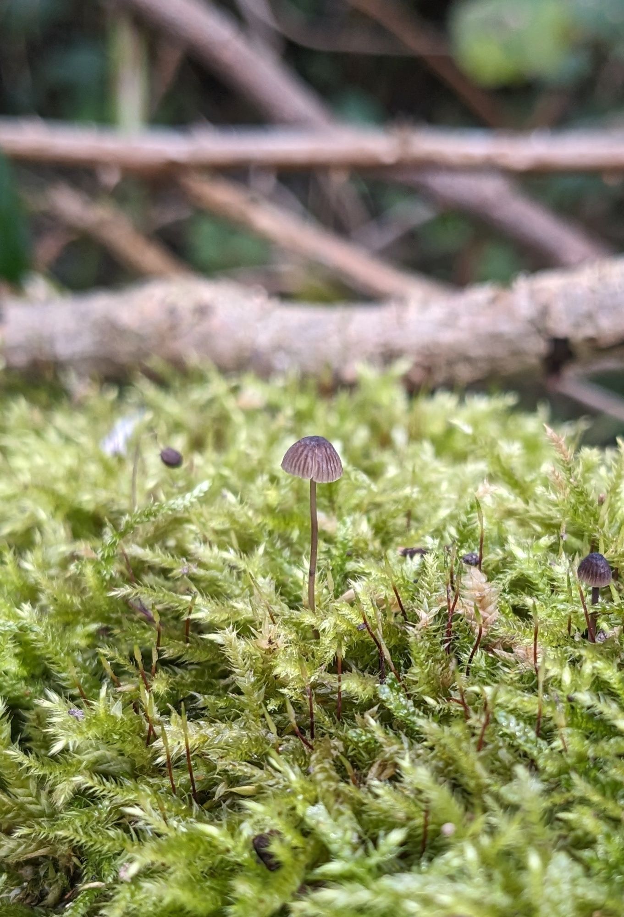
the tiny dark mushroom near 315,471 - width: 0.8 cm
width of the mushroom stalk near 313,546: 0.1 cm
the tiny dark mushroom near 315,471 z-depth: 11.1 cm
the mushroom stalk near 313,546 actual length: 1.7 cm
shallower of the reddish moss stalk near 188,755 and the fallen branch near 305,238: the reddish moss stalk
